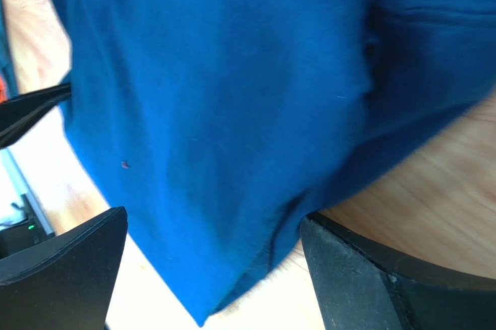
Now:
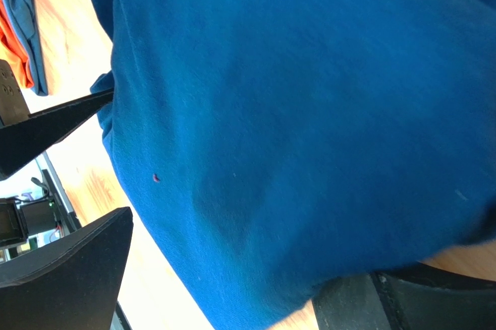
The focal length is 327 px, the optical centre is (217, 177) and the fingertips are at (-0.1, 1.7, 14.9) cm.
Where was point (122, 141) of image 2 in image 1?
[89, 135]
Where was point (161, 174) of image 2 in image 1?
[130, 160]
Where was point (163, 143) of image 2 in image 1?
[130, 129]
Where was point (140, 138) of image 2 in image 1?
[107, 129]
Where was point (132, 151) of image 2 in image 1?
[101, 143]
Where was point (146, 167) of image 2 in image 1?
[115, 156]
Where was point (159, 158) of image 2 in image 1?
[127, 145]
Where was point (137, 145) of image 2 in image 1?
[105, 136]
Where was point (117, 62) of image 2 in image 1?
[82, 60]
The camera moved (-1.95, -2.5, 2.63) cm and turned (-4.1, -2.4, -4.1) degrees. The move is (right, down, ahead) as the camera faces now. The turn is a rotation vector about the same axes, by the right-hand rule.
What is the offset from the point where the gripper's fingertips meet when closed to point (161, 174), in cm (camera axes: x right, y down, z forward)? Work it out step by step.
Match in image 1: (130, 160)
Lens distortion: small
Without the rotation = (130, 160) rotated by (4.1, 2.4, 4.1) degrees = (146, 131)
Disparity in y = 131 - 174 = -43 px
Pixels from centre = 131 - 177 = -46 px
Depth = (focal length * move down - pixels from centre * move ahead) / disparity = (327 * (-2.5) - (-46) * 2.63) / (-43) = (-817.5 - (-120.98)) / (-43) = -696.52 / (-43) = 16.2 cm
Right of the camera = (x - centre x) * depth / focal length = (161 - 217) * 16.2 / 327 = -2.8 cm
Down from the camera = (y - centre y) * depth / focal length = (174 - 177) * 16.2 / 327 = -0.1 cm
From the fingertips = (right, down, depth) - fingertips = (-2.8, -0.1, 16.2) - (-0.1, 1.7, 14.9) = (-2.7, -1.8, 1.3) cm
Is that point where the fingertips would close? no
